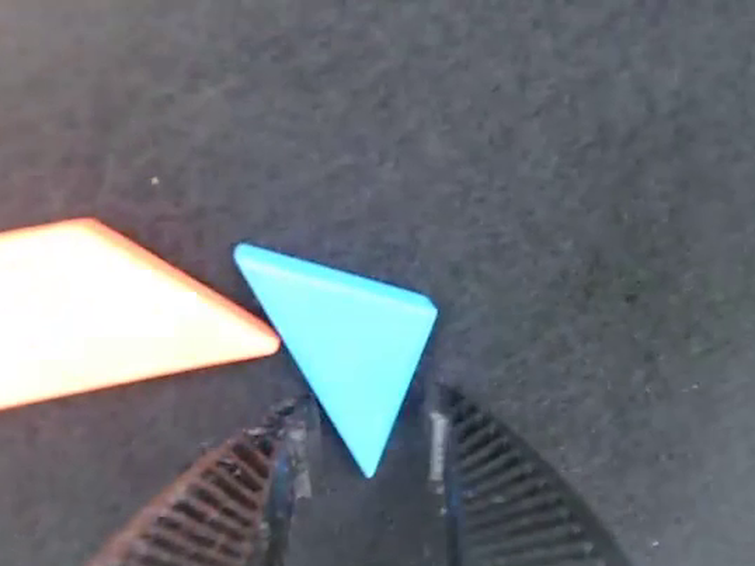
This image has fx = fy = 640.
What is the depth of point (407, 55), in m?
0.099
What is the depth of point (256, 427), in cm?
11.0
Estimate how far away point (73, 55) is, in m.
0.090
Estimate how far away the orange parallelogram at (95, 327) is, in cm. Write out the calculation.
Actual size ≈ 2.7 cm
Edges: (77, 220), (106, 387)
Size in pixels = sqrt((106 - 77)^2 + (387 - 220)^2) = 169 px
Distance = focal length * actual size / size in pixels = 640 * 2.7 / 169 = 10.2 cm
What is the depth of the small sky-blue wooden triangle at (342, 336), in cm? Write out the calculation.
Actual size ≈ 2.3 cm
Edges: (297, 365), (416, 292)
Size in pixels = sqrt((416 - 297)^2 + (365 - 292)^2) = 140 px
Distance = focal length * actual size / size in pixels = 640 * 2.3 / 140 = 10.5 cm
